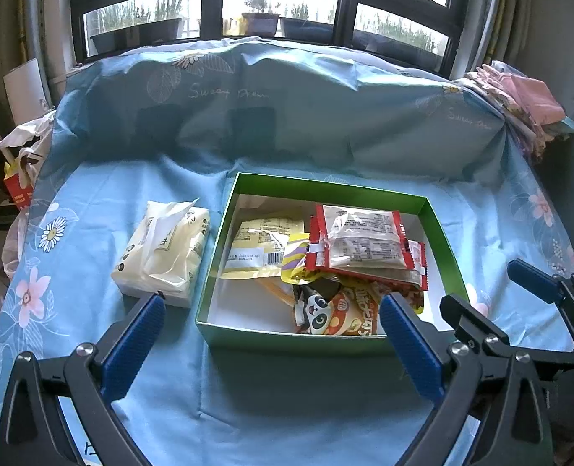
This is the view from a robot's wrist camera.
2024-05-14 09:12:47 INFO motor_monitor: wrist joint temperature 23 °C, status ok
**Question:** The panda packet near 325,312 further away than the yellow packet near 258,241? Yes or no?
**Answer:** No

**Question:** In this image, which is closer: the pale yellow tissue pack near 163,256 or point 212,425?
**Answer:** point 212,425

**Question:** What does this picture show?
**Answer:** A robot gripper's blue-padded fingers reach toward packets in an open box on a surface covered with a blue floral cloth, with another pack lying beside the box and windows behind.

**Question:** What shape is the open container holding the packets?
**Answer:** It is rectangular.

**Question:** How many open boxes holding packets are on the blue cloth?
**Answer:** There is one.

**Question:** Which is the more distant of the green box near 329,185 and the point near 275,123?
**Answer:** point near 275,123

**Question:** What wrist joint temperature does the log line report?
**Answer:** 23 °C

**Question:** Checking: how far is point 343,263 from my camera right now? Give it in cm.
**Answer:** 22.6

